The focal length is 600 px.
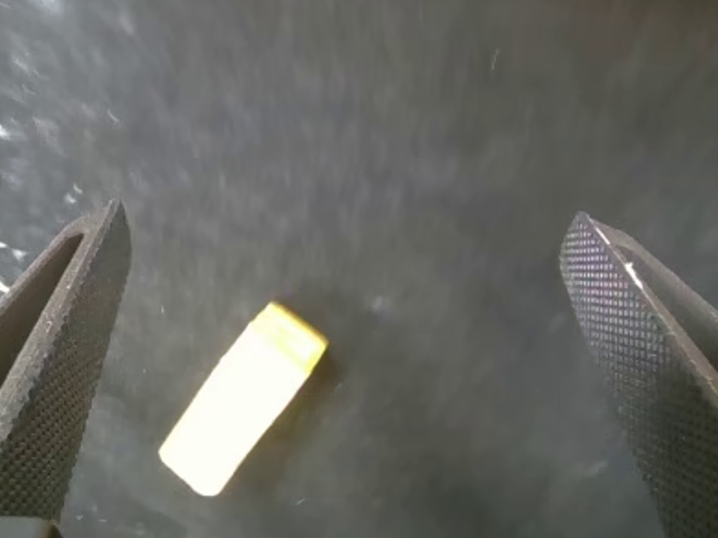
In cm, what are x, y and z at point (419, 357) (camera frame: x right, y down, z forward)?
(2.2, 3.3, 22.6)

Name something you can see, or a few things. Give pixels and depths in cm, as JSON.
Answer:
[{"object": "packet", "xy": [241, 404], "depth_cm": 20.8}]

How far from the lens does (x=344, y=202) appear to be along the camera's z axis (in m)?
0.22

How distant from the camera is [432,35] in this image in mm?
202

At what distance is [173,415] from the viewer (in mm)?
249

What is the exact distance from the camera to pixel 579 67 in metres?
0.20

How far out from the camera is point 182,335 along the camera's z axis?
0.789 feet

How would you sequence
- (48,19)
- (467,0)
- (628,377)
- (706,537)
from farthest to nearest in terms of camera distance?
1. (48,19)
2. (467,0)
3. (628,377)
4. (706,537)

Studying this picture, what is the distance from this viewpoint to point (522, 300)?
21.5 cm

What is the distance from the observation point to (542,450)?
225mm

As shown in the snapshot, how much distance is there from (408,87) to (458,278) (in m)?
0.07

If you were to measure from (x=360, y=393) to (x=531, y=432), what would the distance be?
0.06m

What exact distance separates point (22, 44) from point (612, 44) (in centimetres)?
21.6

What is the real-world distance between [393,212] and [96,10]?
5.42 inches

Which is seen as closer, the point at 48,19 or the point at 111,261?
the point at 111,261

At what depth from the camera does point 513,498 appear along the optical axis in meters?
0.23

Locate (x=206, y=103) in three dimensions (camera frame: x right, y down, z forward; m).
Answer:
(-0.057, -0.062, 0.219)

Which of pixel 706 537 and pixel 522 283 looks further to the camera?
pixel 522 283
